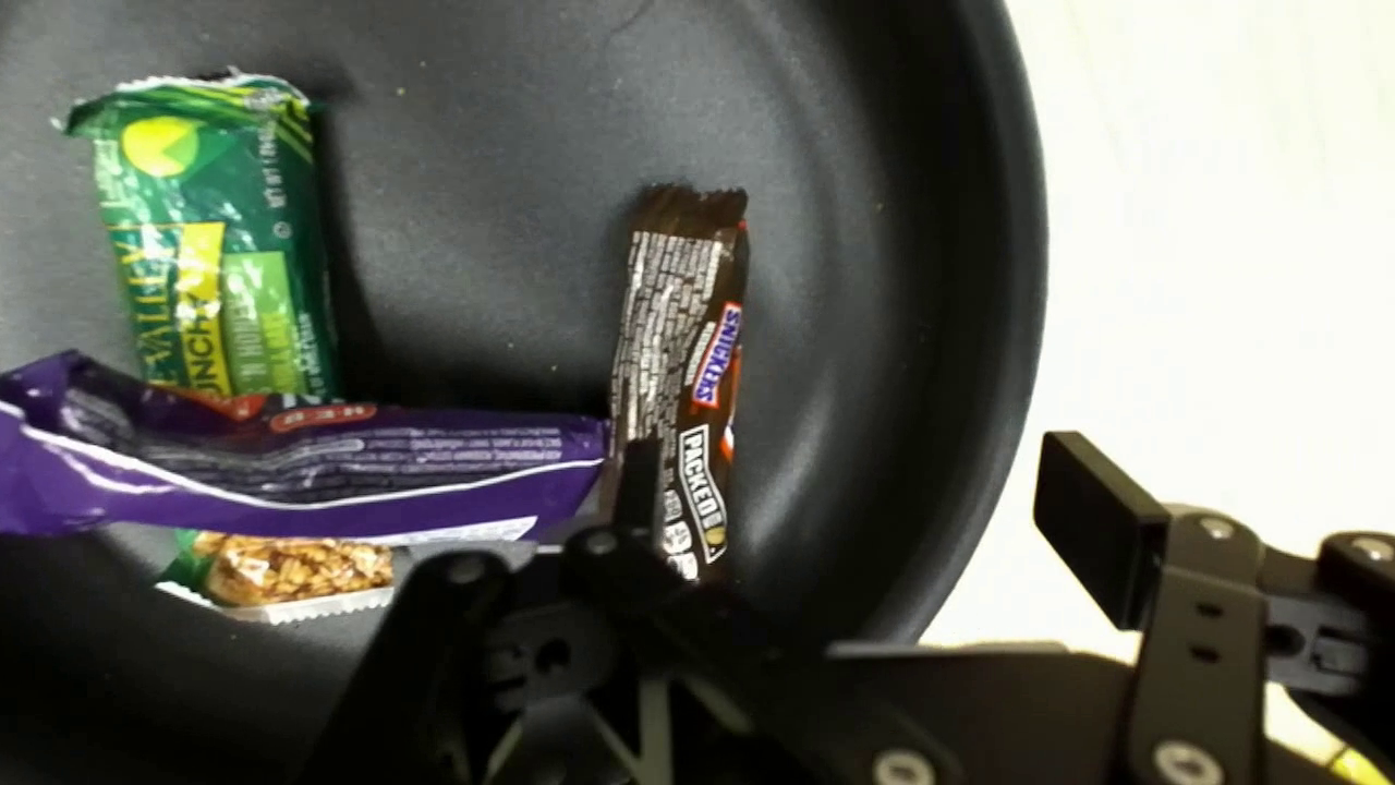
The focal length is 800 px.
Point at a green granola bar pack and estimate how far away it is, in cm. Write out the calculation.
Location: (205, 145)
Edges: (182, 78), (217, 394)
Size in pixels = sqrt((217 - 182)^2 + (394 - 78)^2) = 318 px
True size ≈ 7.0 cm
Depth = focal length * true size / size in pixels = 800 * 7.0 / 318 = 17.6 cm
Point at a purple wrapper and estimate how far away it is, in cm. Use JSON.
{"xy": [258, 465], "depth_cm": 17.1}
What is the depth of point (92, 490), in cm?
15.5
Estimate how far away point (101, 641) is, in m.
0.206
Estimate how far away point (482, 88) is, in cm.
19.9
